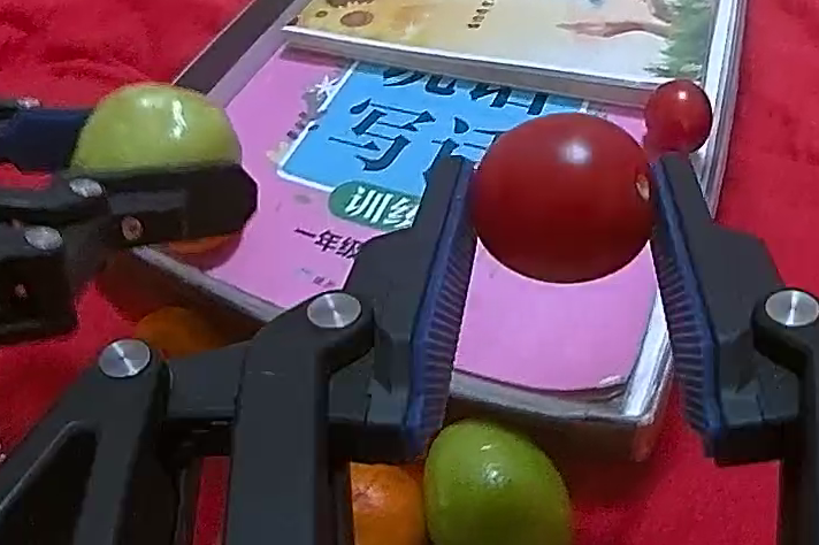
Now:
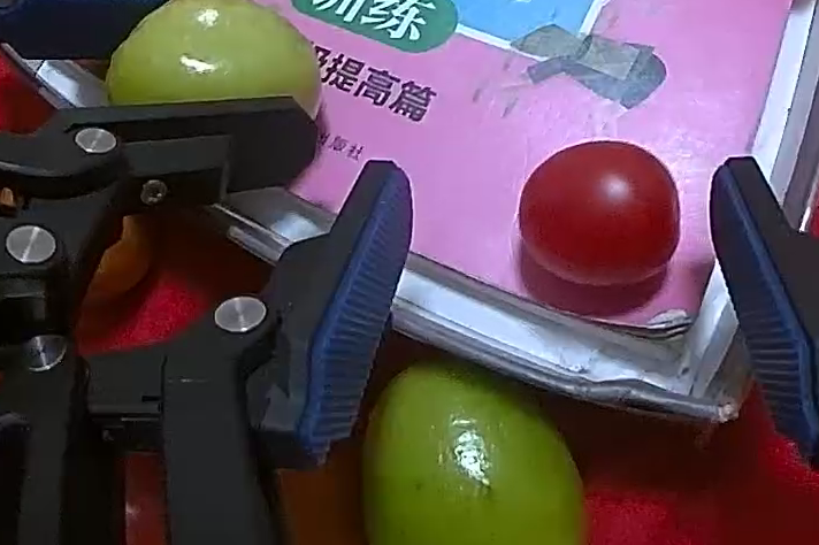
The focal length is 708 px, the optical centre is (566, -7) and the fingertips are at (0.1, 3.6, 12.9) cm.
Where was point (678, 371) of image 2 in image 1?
[618, 415]
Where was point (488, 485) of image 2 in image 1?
[507, 481]
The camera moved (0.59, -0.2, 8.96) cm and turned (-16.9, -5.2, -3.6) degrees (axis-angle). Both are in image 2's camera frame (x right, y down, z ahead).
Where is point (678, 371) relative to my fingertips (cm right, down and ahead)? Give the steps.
In image 1: (618, 415)
Lens distortion: too large to triangulate
Estimated depth ≈ 11.6 cm
Right of the camera ≈ 2.1 cm
Down from the camera ≈ 7.0 cm
Offset = (right, down, depth) - fingertips = (2.1, 7.0, 11.6) - (0.1, 3.6, 12.9) = (2.0, 3.4, -1.3) cm
Between the fingers? no
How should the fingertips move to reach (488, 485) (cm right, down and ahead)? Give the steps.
In image 1: (507, 481)
Lens distortion: too large to triangulate
Estimated depth ≈ 9.2 cm
Right of the camera ≈ -1.2 cm
Down from the camera ≈ 7.8 cm
Offset = (right, down, depth) - fingertips = (-1.2, 7.8, 9.2) - (0.1, 3.6, 12.9) = (-1.3, 4.2, -3.7) cm
Between the fingers? no
